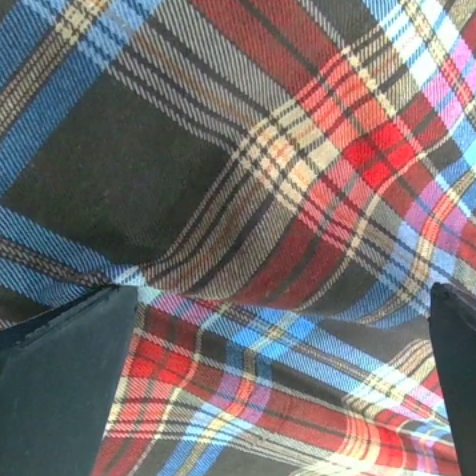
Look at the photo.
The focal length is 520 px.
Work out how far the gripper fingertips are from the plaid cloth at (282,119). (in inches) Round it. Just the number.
2
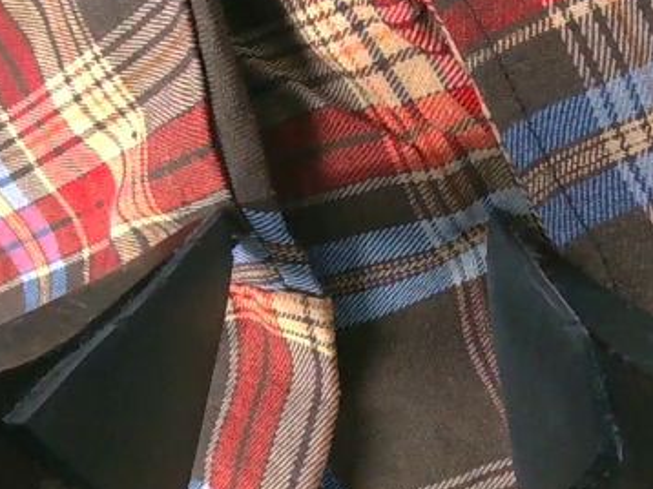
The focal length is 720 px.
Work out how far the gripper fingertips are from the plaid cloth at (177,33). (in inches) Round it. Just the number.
2
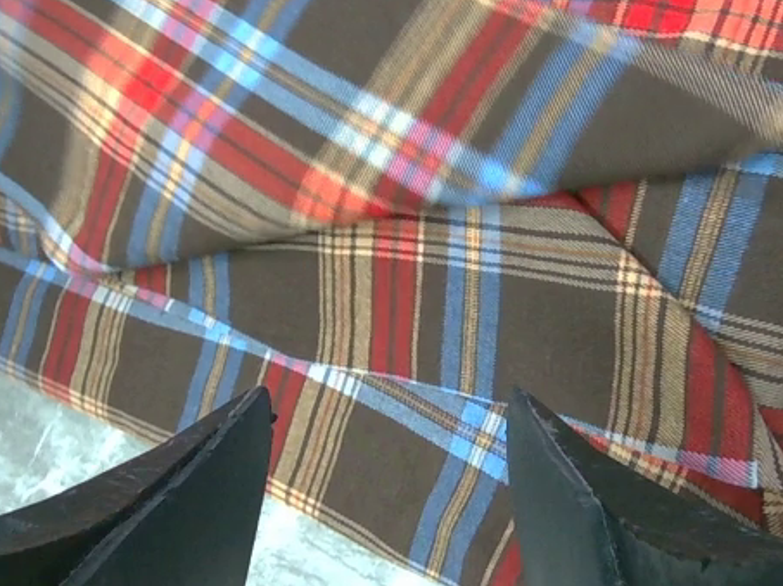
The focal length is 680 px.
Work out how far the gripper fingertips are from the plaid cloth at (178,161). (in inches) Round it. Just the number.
6
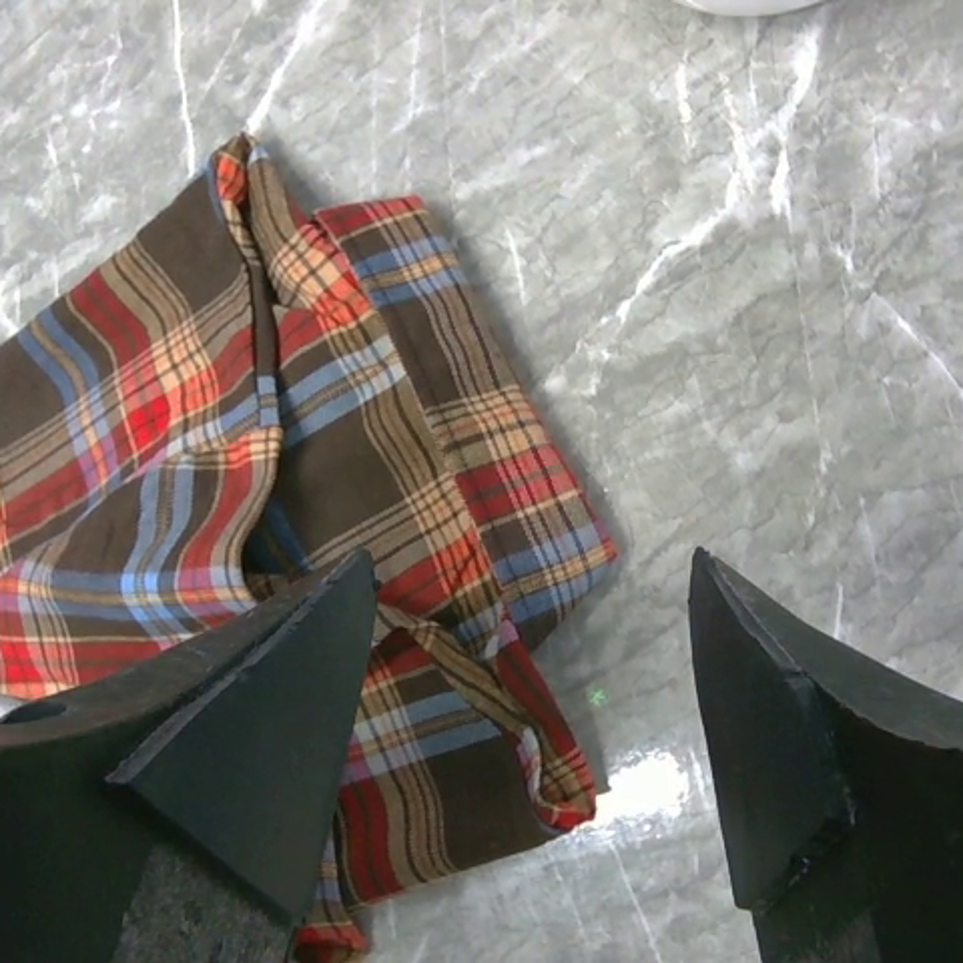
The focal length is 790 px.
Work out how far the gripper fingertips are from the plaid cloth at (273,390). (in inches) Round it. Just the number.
7
